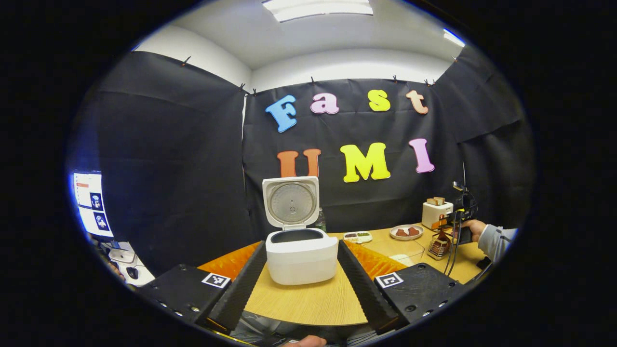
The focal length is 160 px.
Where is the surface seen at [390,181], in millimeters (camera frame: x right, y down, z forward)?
(546, 48, 915)

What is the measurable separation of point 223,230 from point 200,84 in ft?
3.717

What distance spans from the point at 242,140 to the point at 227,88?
532 mm

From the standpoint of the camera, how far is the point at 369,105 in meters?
0.972

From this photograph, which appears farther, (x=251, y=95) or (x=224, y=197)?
(x=251, y=95)

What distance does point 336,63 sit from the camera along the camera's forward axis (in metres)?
1.348

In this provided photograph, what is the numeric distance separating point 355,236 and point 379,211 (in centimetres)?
30.0

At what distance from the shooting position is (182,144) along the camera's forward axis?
632 millimetres

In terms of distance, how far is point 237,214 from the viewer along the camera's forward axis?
932 mm

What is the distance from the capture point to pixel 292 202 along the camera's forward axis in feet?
2.005

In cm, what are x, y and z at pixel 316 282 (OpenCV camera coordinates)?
(2.5, 34.8, 34.2)

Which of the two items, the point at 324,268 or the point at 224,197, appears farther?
the point at 224,197

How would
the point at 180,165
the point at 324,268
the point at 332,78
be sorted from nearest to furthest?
the point at 324,268 < the point at 180,165 < the point at 332,78

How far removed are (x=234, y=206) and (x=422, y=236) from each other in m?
1.110

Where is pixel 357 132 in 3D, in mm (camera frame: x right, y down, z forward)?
(347, -336, 989)

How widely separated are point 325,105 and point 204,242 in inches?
52.35

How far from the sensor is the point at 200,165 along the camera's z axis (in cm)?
74.3

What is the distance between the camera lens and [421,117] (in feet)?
2.813

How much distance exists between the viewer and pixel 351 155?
0.994 meters

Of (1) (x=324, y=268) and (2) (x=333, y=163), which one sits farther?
(2) (x=333, y=163)

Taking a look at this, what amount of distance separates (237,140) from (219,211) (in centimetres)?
58.3

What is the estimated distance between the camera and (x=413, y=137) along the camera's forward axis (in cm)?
87.6

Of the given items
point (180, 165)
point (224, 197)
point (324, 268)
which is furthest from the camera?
point (224, 197)
